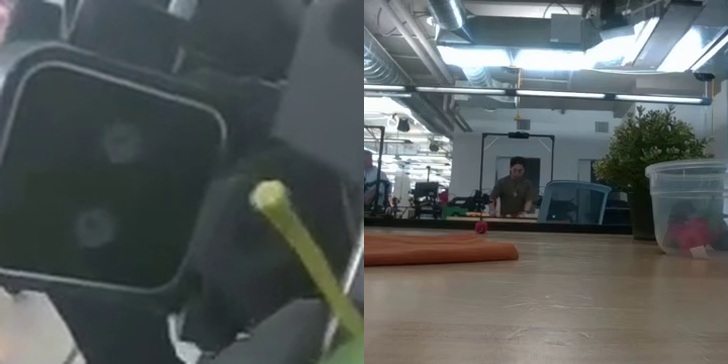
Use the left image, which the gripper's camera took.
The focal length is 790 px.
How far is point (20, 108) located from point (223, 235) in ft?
0.15

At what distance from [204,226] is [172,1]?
0.169 feet

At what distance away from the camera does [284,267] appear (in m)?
0.16

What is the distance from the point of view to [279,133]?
0.459 ft

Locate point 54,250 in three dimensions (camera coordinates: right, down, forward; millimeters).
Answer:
(-23, 14, 168)

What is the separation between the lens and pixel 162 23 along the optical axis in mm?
182

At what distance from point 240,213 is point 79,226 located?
0.103ft

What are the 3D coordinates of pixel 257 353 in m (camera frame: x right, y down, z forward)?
(0.008, 0.018, 0.084)

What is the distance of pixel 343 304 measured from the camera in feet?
0.30

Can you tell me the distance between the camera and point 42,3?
0.19 meters

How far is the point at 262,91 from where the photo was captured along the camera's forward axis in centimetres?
17.6

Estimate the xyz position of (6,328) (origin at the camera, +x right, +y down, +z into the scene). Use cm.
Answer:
(-85.9, 76.1, 448.3)

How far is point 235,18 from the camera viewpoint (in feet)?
0.63

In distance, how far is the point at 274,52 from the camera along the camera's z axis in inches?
7.58

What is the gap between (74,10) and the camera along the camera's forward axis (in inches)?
7.06
